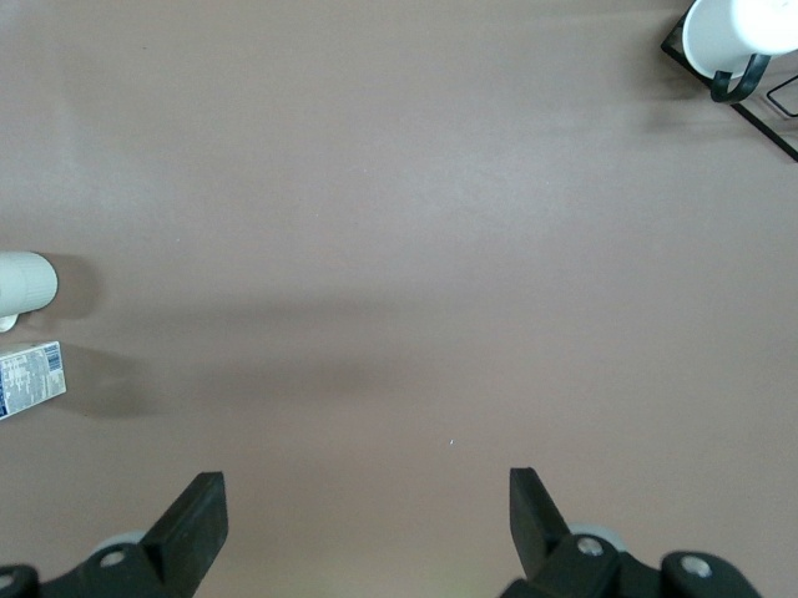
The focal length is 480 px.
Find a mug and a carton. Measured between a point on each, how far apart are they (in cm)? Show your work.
Mug: at (24, 284), depth ≈ 56.9 cm
Carton: at (31, 376), depth ≈ 58.4 cm
Difference in the image plane ≈ 11.2 cm
Depth difference = 58.4 − 56.9 = 1.5 cm
Total distance = √(difference in the image plane² + depth difference²) = √(11.2² + 1.5²) = 11.3 cm
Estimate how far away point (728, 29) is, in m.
0.451
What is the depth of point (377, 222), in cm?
60.1
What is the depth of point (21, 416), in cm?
65.6
